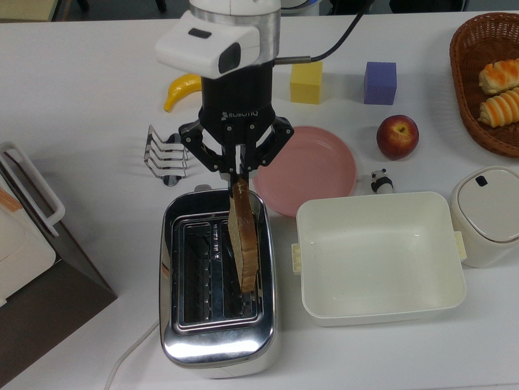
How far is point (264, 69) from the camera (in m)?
0.489
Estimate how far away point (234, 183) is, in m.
0.581
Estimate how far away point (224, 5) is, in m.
0.428
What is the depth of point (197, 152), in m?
0.537
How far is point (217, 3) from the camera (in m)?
0.428
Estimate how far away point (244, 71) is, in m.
0.479
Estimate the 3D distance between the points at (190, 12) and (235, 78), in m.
0.073
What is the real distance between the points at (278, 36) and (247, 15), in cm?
5.0
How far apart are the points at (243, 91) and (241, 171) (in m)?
0.133
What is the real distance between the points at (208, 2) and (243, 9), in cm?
3.1
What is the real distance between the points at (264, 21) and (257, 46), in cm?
2.3
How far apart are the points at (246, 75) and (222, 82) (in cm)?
2.5
